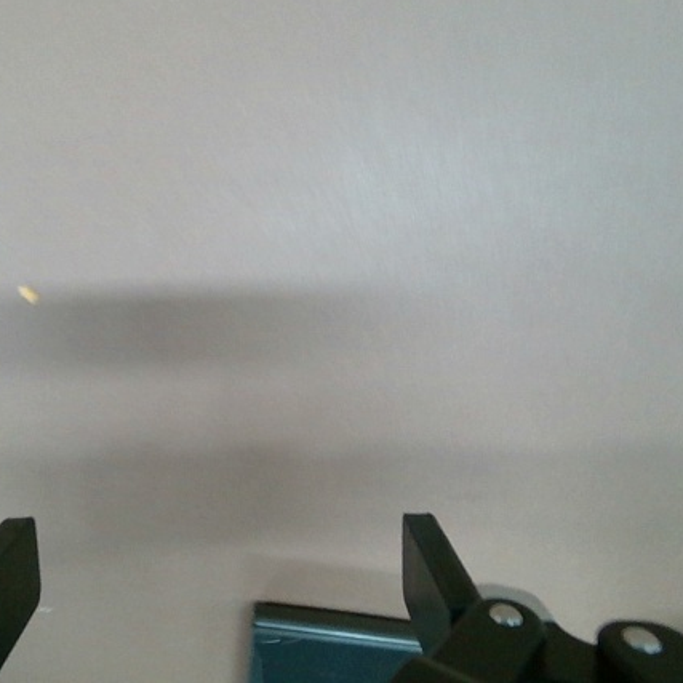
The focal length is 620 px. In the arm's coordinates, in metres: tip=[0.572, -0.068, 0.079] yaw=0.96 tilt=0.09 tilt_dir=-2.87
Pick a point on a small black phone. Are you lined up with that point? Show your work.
Small black phone: at (344, 639)
Where the gripper would land: (248, 438)
Error right in the image ~ 0.038 m
Error up in the image ~ -0.080 m
Image right, in the arm's axes = (cos(yaw), sin(yaw)) = (cos(0.96), sin(0.96)) = (0.574, 0.819)
Image up, in the arm's axes = (-sin(yaw), cos(yaw)) = (-0.819, 0.574)
Move = error right * image right + error up * image up = 0.038 * (0.574, 0.819) + (-0.080) * (-0.819, 0.574) = (0.087, -0.015) m
Target = tip + move = (0.572, -0.068) + (0.087, -0.015) = (0.659, -0.083) m
Distance to move = sqrt(0.087**2 + (-0.015)**2) = 0.088 m
Lined up (within 0.02 m)? 0.088 >= 0.02, so no
